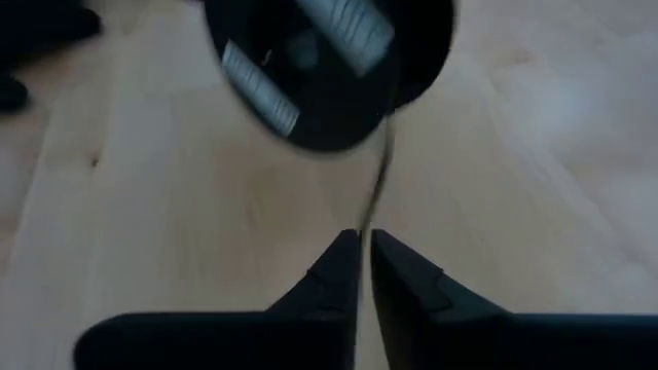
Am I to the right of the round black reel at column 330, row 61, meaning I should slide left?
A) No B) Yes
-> B
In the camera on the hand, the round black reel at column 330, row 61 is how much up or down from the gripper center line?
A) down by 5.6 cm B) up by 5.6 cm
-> B
